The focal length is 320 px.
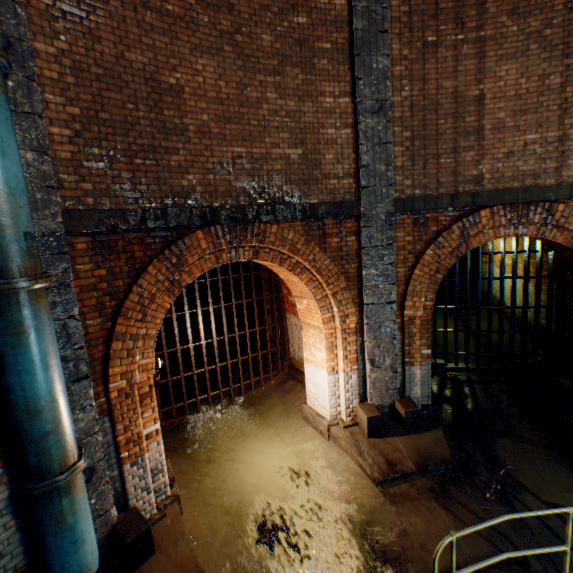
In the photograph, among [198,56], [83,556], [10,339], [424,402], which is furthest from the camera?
[424,402]

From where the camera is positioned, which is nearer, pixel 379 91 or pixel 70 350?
pixel 70 350

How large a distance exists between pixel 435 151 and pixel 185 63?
15.5 ft

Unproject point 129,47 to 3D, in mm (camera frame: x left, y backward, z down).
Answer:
(2132, -4329, -3267)

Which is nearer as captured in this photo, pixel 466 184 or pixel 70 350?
pixel 70 350

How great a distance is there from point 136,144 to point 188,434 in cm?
631

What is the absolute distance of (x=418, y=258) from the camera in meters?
6.50

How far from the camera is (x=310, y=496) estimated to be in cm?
580

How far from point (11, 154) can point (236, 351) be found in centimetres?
659

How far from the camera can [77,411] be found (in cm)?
411

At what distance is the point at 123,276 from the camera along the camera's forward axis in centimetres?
456

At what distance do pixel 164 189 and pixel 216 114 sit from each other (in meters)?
1.53

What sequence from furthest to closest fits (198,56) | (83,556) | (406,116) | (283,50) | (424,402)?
(424,402)
(406,116)
(283,50)
(198,56)
(83,556)

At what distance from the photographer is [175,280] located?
5067 mm

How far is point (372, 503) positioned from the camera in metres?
5.34

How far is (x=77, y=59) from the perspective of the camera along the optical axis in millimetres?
3964

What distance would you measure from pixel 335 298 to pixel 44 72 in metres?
5.34

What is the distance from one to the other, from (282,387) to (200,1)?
8467mm

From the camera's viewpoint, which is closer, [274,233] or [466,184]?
[274,233]

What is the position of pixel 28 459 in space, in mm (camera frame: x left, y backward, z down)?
(2694, -3515, 1803)

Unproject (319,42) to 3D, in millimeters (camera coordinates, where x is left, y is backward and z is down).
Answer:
(-602, -5579, -4390)

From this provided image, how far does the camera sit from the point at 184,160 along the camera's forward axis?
494 centimetres

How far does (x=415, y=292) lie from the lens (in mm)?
6524
